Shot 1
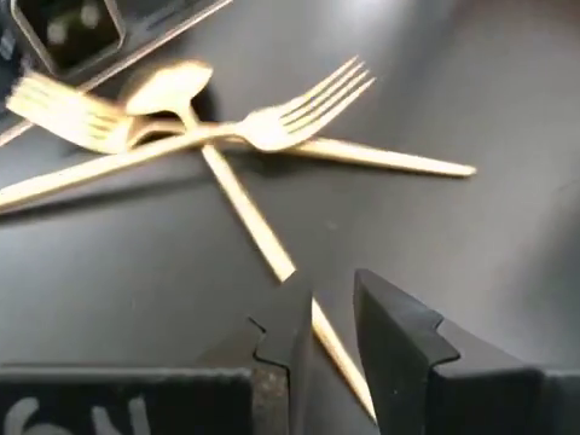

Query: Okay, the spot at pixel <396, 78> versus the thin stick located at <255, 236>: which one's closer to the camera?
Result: The thin stick located at <255, 236>.
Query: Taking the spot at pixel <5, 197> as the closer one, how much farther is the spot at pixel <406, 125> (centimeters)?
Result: About 3.2 centimeters.
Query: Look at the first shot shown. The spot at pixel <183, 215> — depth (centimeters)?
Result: About 17.9 centimeters.
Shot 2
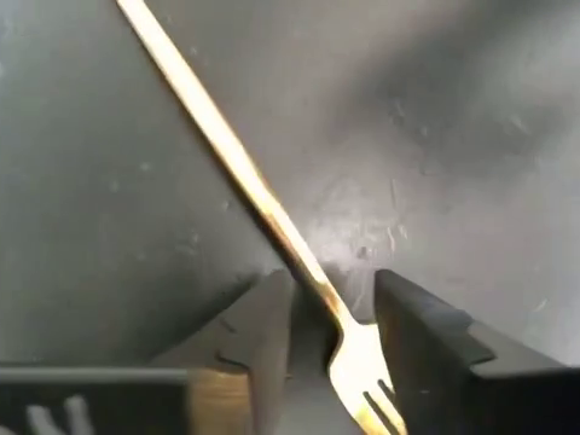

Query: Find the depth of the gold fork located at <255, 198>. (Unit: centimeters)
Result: About 12.0 centimeters.
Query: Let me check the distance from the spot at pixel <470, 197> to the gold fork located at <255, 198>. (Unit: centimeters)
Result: About 8.0 centimeters.
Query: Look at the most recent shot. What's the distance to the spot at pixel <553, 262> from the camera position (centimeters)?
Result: About 14.7 centimeters.
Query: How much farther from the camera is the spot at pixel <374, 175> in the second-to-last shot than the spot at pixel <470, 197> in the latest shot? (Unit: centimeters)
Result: 4.3 centimeters.
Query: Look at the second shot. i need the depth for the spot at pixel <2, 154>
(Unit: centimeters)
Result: About 10.8 centimeters.
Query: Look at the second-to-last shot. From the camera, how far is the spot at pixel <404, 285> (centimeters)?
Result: About 16.3 centimeters.
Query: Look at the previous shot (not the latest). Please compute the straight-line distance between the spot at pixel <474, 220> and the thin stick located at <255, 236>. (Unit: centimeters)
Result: About 10.1 centimeters.
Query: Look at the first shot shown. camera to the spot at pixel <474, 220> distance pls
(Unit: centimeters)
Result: About 17.9 centimeters.
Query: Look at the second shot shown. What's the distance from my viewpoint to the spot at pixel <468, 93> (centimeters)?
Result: About 14.8 centimeters.
